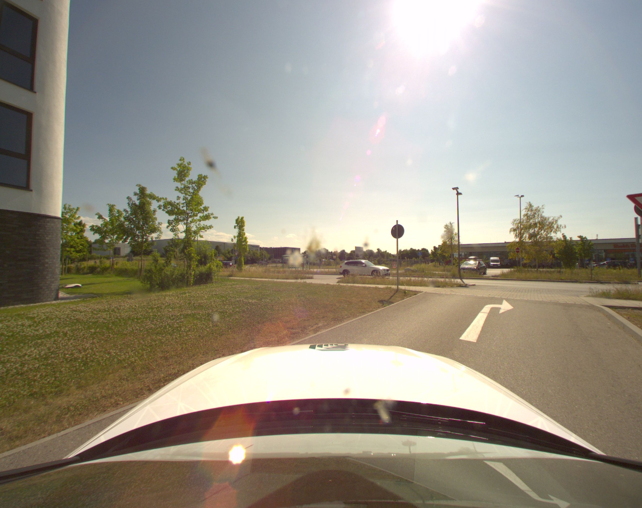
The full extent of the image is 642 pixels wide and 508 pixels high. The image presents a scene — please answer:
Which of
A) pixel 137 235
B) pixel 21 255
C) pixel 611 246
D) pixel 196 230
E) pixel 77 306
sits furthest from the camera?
pixel 611 246

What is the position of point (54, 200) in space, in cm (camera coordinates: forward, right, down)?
(827, -934, -178)

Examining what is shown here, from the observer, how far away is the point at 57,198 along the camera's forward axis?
27.5ft

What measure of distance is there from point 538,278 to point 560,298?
10.3 metres

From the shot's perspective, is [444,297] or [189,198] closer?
[444,297]

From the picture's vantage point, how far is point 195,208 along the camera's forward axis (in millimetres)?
12813

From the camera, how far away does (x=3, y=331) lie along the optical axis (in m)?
4.45

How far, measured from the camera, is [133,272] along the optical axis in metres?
20.9

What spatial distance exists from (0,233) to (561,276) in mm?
26400

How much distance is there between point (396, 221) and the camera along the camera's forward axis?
10.1m

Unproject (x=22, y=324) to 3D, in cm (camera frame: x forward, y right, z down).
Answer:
(488, -616, 144)

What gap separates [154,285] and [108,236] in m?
16.2

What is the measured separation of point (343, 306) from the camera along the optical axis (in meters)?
6.95

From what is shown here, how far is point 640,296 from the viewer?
8.21m

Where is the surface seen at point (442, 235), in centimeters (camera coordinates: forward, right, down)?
(3361, 1637, -238)

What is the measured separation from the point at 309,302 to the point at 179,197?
10.3 metres

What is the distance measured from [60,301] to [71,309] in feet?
8.02

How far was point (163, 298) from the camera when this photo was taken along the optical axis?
8011 millimetres

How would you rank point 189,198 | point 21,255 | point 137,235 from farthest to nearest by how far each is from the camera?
point 137,235, point 189,198, point 21,255

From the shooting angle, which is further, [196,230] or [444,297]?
[196,230]

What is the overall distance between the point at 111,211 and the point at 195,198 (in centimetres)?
1420

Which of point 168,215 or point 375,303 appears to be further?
point 168,215

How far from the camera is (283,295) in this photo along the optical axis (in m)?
8.60
